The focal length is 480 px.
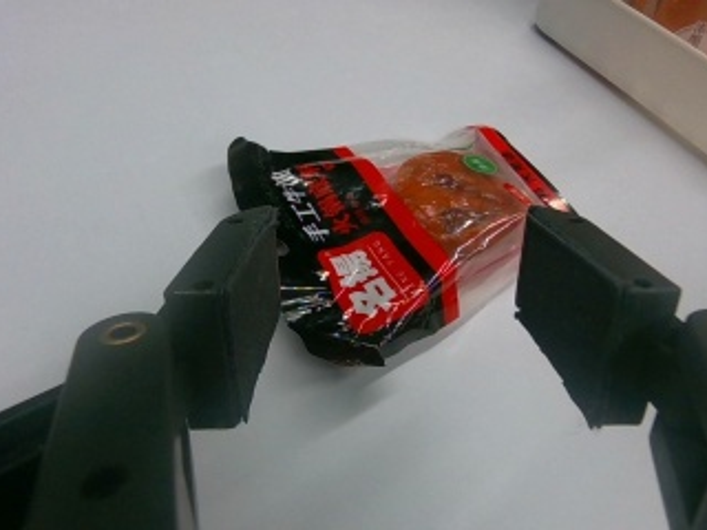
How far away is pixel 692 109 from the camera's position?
296mm

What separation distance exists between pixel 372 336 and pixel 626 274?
0.10 meters

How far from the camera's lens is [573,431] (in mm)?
179

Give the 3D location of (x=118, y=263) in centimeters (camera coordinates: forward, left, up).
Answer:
(18.6, 9.0, 0.0)

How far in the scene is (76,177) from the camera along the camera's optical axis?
206 mm

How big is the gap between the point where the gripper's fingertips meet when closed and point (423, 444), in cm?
9.1

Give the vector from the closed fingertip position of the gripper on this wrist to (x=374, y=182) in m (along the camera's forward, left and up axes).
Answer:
(0.104, -0.001, 0.032)

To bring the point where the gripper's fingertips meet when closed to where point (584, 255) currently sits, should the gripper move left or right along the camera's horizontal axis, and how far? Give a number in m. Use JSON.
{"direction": "right", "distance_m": 0.033}

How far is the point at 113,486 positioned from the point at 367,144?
219mm

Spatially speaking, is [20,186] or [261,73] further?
[261,73]

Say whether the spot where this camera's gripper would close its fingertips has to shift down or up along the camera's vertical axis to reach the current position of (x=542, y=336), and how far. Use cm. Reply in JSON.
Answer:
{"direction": "down", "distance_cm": 2.0}

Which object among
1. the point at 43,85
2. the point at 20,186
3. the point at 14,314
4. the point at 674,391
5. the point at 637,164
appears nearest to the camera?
the point at 674,391

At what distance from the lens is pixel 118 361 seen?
6.7cm

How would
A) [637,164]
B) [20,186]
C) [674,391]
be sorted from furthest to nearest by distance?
[637,164]
[20,186]
[674,391]

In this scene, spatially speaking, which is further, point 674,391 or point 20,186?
point 20,186

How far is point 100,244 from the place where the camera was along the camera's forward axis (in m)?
0.19

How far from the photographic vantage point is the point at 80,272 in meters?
0.18

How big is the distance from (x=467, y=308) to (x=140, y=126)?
0.17 meters

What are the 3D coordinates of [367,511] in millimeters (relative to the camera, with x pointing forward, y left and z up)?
(151, -5, -78)

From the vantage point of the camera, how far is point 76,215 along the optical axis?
0.640 ft

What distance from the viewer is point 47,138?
21.6cm

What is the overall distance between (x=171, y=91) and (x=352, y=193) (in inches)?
4.64

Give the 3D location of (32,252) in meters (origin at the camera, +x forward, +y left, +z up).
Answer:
(0.181, 0.119, 0.005)

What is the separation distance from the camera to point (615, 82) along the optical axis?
1.090 feet

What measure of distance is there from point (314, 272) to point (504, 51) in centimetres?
25.9

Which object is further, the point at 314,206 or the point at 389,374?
the point at 314,206

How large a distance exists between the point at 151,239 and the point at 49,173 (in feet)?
0.18
